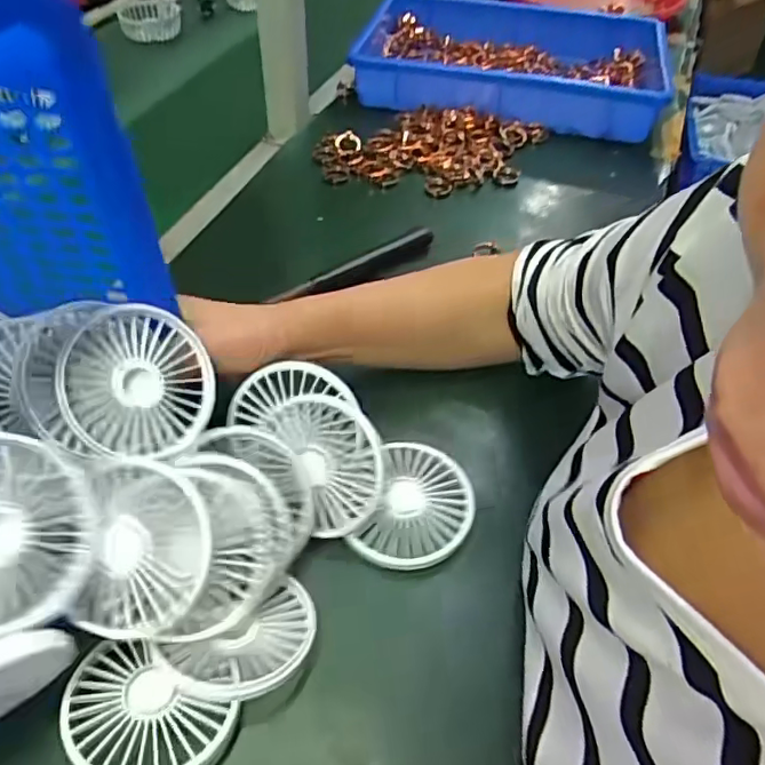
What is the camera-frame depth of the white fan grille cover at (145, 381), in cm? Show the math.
Edges: (55, 381), (216, 381)
True span across the view ≈ 9.4 cm
Span in pixels = 216 − 55 = 161 px
Focal length ≈ 640 px
Distance = focal length × true span ÷ span in pixels = 640 × 9.4 ÷ 161 = 37.4 cm
